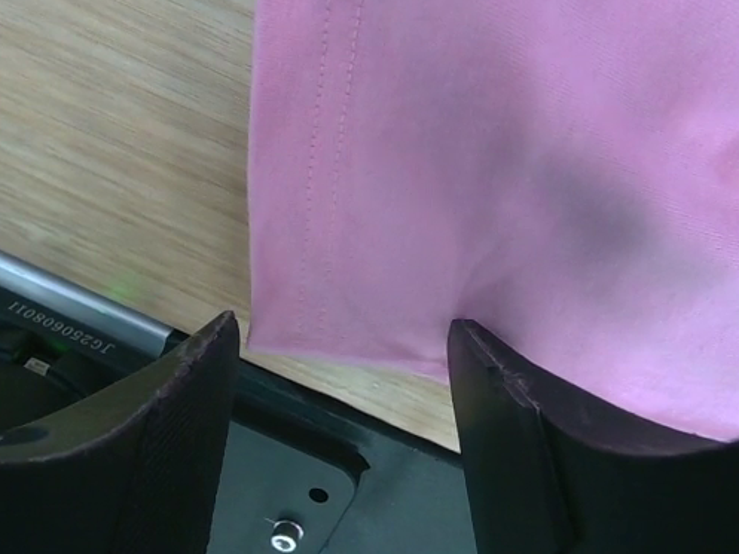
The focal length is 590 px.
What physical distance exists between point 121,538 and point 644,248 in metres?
0.119

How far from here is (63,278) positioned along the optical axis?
17.0cm

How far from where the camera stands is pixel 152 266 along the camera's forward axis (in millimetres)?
162

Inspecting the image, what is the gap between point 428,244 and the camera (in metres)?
0.144

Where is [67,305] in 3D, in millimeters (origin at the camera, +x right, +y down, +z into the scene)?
(-90, 8, 172)

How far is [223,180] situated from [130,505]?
0.289 ft

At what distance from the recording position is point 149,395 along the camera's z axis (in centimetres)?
9.4

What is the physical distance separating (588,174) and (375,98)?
0.164 ft

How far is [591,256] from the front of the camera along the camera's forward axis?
5.40 inches

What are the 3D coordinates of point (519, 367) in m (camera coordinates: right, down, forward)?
(0.028, 0.017, 0.111)

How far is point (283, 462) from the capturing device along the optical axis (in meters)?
0.181

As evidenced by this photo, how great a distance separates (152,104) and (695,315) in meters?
0.140

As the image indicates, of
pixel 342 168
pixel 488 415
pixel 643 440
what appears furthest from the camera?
pixel 342 168

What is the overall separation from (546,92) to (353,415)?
10.4 cm

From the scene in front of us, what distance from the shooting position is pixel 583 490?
6.7 cm

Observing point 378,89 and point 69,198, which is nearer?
point 378,89

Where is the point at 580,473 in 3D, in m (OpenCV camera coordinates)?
(0.024, 0.023, 0.068)

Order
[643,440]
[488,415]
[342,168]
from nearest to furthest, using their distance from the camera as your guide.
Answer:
[643,440], [488,415], [342,168]

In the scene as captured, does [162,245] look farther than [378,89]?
Yes

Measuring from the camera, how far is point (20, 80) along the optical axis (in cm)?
14.2

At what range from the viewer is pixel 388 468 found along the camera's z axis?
180mm

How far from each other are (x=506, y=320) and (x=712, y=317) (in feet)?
0.157

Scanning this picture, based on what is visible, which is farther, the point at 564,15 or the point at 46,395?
the point at 46,395
